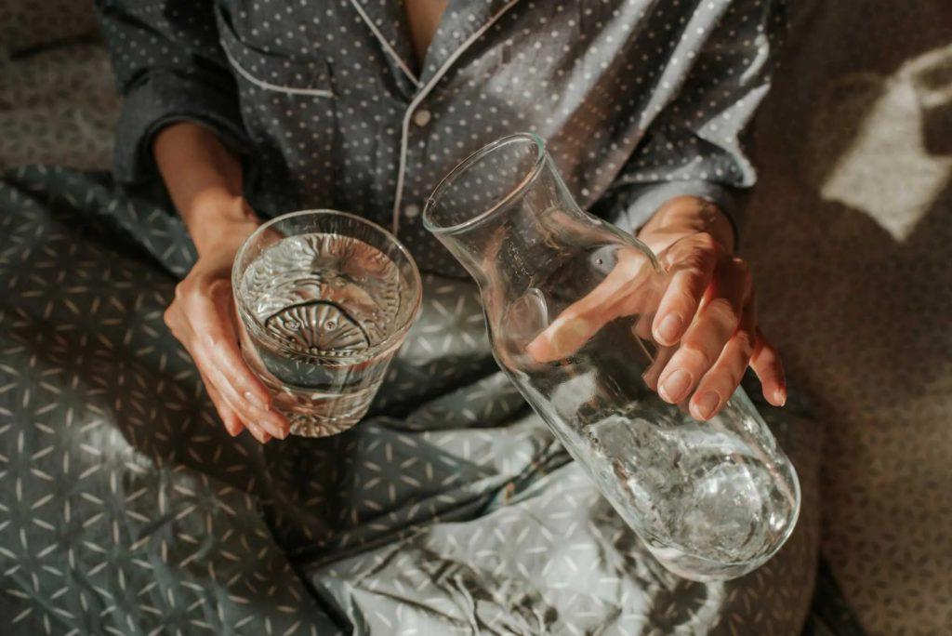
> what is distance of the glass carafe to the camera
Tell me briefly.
The depth is 61.9 centimetres.
